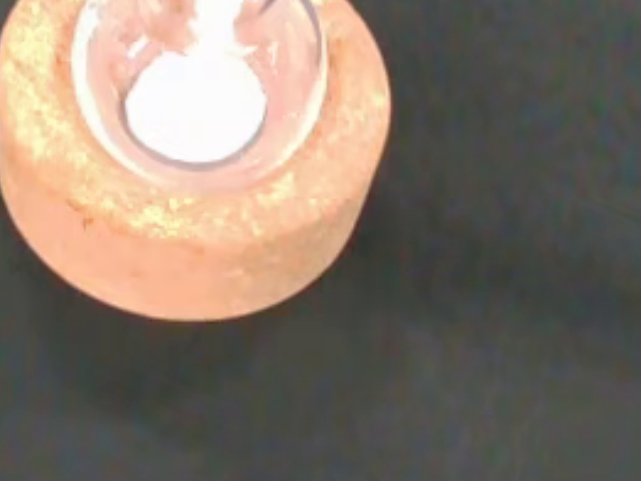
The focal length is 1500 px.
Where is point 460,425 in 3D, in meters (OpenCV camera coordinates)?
(0.028, 0.037, 0.300)

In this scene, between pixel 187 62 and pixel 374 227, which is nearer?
pixel 187 62

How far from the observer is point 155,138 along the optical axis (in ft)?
0.943

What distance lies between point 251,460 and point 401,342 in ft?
0.138

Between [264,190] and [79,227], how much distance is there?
1.41 inches

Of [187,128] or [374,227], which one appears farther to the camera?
[374,227]

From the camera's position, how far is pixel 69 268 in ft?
0.966

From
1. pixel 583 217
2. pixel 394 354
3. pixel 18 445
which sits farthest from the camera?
pixel 583 217

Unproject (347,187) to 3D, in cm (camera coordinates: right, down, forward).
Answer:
(0.5, -1.0, 29.1)

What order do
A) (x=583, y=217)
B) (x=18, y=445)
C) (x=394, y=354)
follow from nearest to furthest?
(x=18, y=445)
(x=394, y=354)
(x=583, y=217)

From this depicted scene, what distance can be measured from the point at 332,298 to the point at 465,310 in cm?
2.8

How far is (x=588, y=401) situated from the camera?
30.9 cm

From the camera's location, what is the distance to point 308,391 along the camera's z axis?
0.975ft

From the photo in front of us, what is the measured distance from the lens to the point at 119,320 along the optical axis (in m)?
0.297

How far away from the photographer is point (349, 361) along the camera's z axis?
0.303 m

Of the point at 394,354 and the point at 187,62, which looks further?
the point at 394,354

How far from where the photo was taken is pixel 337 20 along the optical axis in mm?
311

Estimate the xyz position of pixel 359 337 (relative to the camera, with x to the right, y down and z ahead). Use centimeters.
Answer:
(0.8, 2.0, 30.6)

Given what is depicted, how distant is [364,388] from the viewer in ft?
0.984

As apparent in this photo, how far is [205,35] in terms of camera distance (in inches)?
10.85

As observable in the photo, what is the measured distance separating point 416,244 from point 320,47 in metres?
0.050

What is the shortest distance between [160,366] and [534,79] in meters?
0.117

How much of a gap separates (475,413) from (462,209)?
0.161 feet
